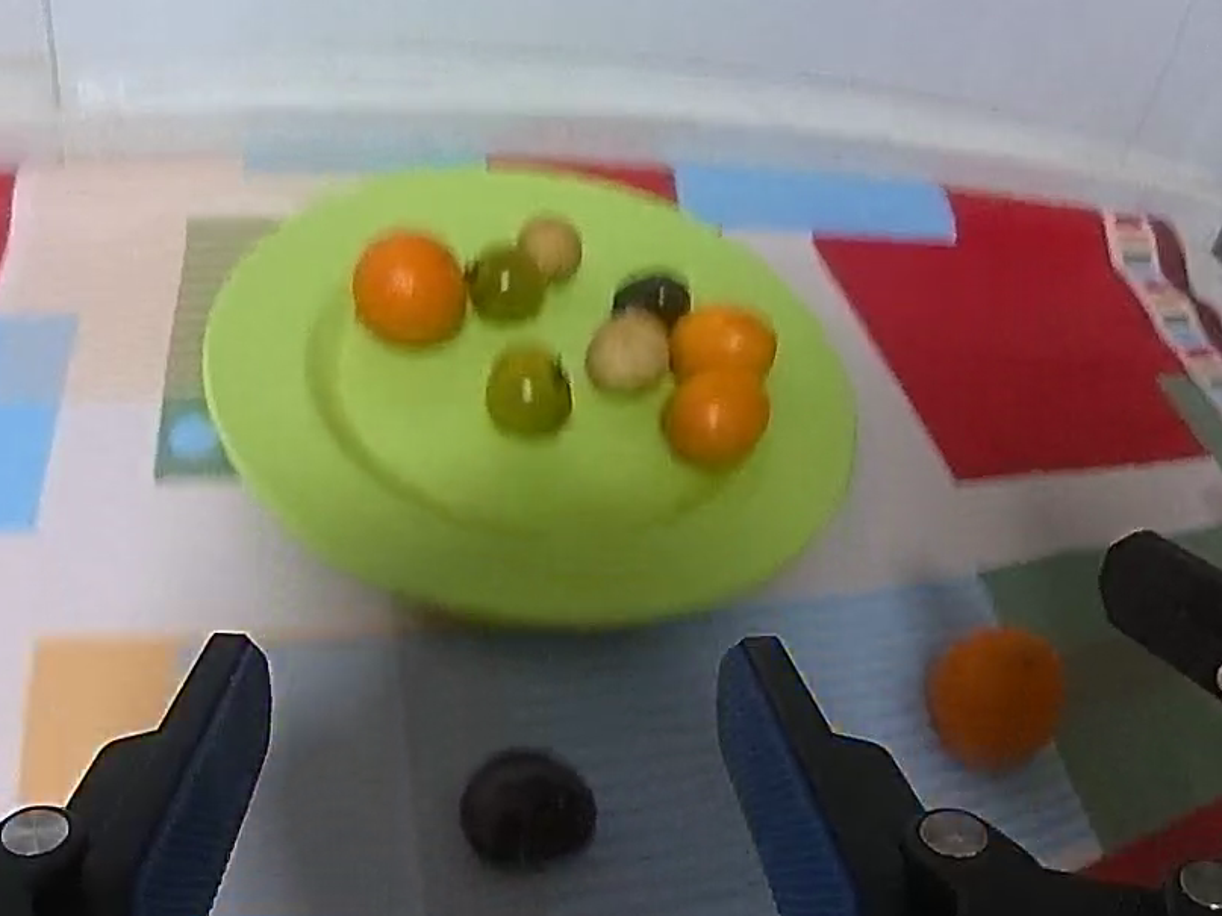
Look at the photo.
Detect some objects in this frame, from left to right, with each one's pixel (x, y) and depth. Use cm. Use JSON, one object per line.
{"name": "green plate", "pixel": [389, 465], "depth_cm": 28.2}
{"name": "orange tangerine", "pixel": [409, 288], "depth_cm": 29.8}
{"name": "green round fruit", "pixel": [505, 285], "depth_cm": 32.2}
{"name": "dark purple round fruit", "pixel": [521, 809], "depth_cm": 19.2}
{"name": "green round fruit", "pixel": [529, 391], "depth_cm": 28.2}
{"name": "beige round fruit", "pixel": [553, 243], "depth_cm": 34.2}
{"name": "beige round fruit", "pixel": [629, 355], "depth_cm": 30.3}
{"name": "dark purple round fruit", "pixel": [665, 297], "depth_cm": 32.1}
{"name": "orange tangerine", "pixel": [712, 418], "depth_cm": 28.1}
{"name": "orange tangerine", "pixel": [716, 336], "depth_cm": 30.4}
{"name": "orange tangerine", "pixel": [995, 700], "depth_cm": 21.7}

